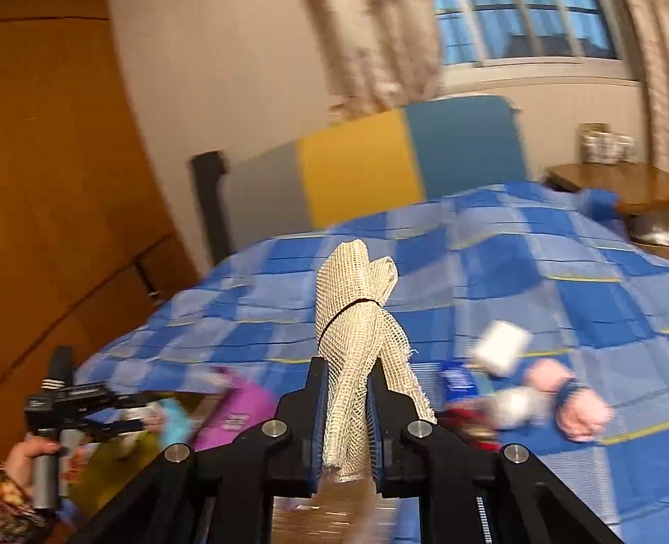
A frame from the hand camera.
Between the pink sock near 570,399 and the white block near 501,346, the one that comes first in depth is the pink sock.
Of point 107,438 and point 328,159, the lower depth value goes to point 107,438.
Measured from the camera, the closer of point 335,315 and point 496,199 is point 335,315.
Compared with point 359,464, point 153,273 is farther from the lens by 126.5 cm.
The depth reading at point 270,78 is 113.7 cm.
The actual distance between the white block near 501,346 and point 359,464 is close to 35.5 cm.
